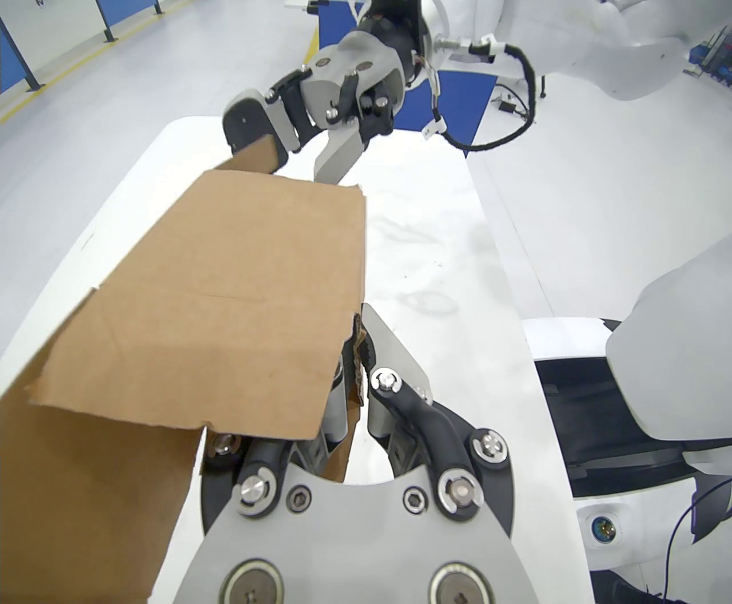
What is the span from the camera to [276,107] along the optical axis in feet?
0.67

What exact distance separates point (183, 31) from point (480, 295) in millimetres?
4555

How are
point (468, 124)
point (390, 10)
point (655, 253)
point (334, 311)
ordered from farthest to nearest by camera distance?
point (655, 253), point (468, 124), point (390, 10), point (334, 311)

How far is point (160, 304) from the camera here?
0.07m

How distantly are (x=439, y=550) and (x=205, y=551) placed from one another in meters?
0.04

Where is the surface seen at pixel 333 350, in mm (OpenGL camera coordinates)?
(-6, -11, -75)

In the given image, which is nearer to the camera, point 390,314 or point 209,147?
point 390,314

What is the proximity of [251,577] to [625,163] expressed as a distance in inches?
124.06

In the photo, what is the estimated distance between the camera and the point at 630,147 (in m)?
2.17

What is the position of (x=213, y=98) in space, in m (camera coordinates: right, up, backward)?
(-1.104, 1.627, -2.011)

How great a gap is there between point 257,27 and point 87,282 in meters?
4.39

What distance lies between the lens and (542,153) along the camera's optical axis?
1953 mm

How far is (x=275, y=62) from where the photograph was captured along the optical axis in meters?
2.49

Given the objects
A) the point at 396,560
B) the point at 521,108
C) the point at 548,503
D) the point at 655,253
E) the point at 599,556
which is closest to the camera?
the point at 396,560

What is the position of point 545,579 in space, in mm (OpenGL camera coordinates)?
(155, -221, -201)

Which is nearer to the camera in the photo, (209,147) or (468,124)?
(209,147)

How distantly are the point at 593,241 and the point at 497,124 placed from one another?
49.24 inches

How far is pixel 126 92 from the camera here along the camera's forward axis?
2006 mm

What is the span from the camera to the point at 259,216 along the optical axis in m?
0.10

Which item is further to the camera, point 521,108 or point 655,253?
point 521,108

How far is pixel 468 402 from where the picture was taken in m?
0.28

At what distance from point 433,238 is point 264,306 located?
0.37 m

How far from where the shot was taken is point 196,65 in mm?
2344
